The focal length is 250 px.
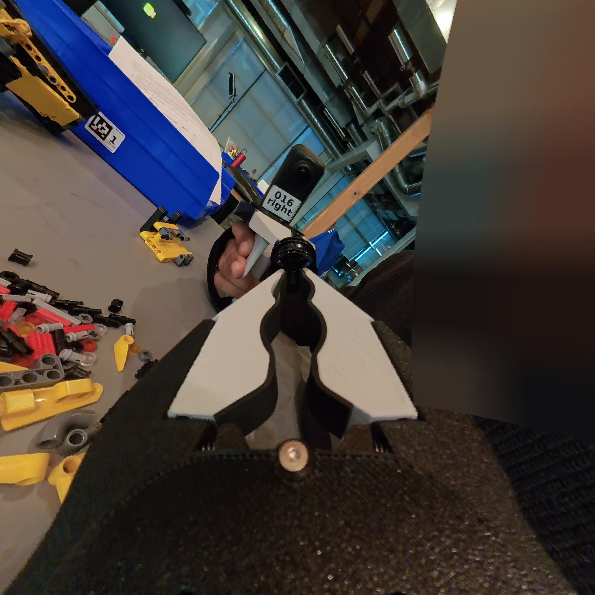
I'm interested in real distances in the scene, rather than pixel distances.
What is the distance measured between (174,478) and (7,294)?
0.151m

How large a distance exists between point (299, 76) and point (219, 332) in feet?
20.230

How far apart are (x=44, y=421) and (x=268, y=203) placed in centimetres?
26.6

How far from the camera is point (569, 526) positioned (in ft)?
0.491

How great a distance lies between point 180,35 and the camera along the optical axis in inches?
160.19

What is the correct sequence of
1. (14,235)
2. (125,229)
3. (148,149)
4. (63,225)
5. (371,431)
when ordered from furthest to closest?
1. (148,149)
2. (125,229)
3. (63,225)
4. (14,235)
5. (371,431)

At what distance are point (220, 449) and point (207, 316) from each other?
9.06 inches

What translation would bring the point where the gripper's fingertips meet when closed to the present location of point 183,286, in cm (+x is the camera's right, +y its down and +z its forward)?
(-12.6, 0.3, 12.2)

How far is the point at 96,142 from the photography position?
1.087 ft

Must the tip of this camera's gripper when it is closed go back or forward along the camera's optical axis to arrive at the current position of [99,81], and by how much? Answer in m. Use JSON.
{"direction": "forward", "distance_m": 0.150}

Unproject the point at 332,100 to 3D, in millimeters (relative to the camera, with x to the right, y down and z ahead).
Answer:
(598, -3379, 4284)

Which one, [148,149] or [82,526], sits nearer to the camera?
[82,526]

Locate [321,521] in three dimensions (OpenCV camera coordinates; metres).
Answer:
(0.004, 0.039, 0.043)

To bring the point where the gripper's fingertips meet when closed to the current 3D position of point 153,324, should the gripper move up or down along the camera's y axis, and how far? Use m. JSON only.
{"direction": "down", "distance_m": 0.036}

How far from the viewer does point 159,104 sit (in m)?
0.467

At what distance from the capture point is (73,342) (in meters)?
0.137

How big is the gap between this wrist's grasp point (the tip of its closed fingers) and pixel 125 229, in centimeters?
21.9

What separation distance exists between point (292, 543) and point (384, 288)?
32.4 cm

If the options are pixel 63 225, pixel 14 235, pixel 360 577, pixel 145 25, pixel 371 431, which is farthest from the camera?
pixel 145 25

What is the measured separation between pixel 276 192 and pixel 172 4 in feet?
19.887

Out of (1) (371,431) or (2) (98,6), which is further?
(2) (98,6)

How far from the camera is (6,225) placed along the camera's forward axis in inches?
6.26

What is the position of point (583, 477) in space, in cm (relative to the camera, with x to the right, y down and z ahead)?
(17.9, 11.2, 15.6)

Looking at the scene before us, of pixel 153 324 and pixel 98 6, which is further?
pixel 98 6

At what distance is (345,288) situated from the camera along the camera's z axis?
1.425 feet

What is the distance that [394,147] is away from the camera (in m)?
2.620

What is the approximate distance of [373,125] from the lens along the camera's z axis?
3.546 metres
